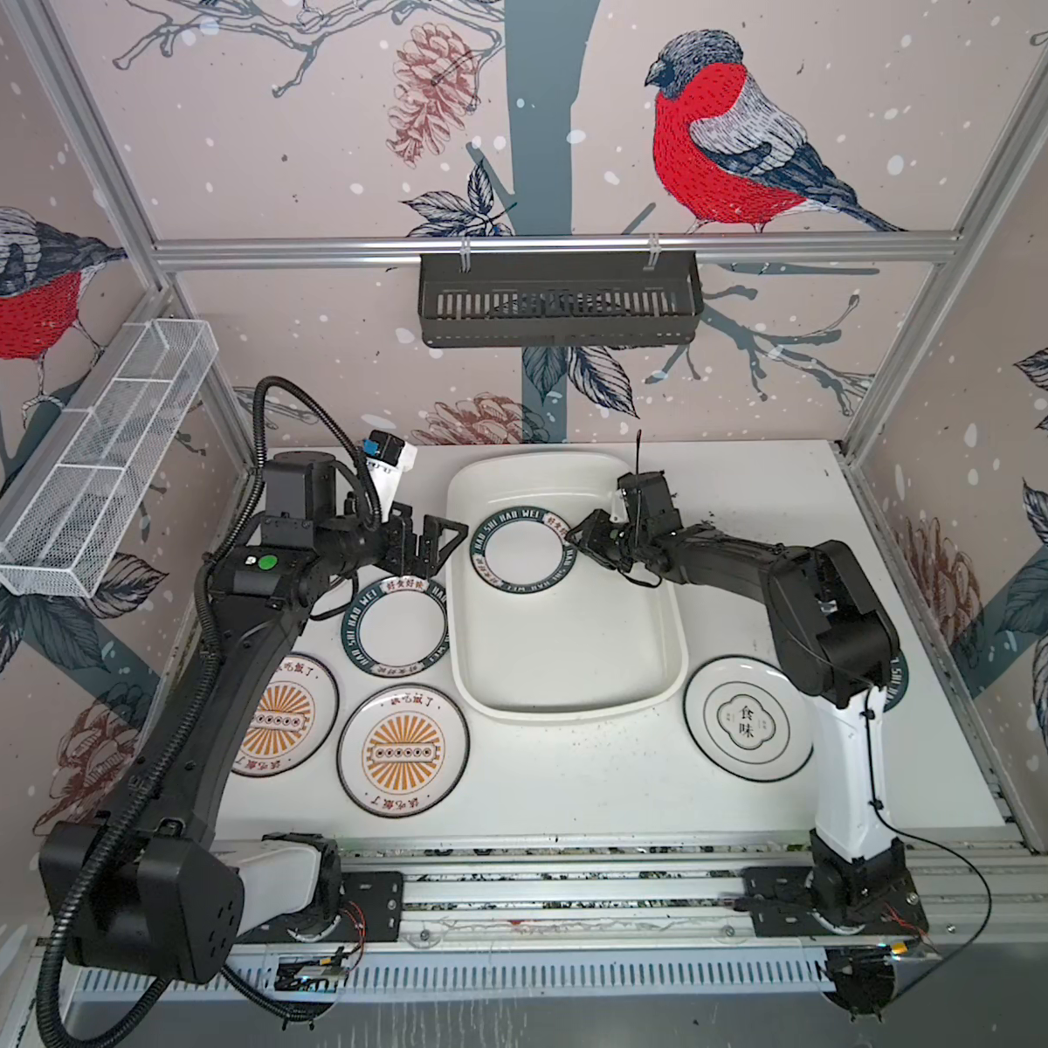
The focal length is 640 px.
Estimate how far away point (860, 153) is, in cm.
86.9
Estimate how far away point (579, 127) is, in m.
0.855
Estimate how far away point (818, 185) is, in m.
0.907
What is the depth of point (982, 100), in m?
0.820
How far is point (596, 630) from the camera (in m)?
0.976
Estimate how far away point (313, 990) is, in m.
0.727
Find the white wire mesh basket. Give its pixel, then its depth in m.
(67, 535), 0.718 m
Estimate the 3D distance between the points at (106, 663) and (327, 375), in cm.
56.2
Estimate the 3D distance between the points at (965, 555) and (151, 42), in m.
1.301
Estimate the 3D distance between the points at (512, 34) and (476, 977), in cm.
110.9
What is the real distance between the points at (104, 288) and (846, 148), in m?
1.031
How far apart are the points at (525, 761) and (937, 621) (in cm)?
71.2
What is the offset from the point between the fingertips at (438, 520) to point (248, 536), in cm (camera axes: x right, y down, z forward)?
-15.4, 1.1, -18.1
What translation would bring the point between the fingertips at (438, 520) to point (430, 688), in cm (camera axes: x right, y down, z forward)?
-3.0, 24.7, 14.7
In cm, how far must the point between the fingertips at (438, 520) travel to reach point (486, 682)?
29.1
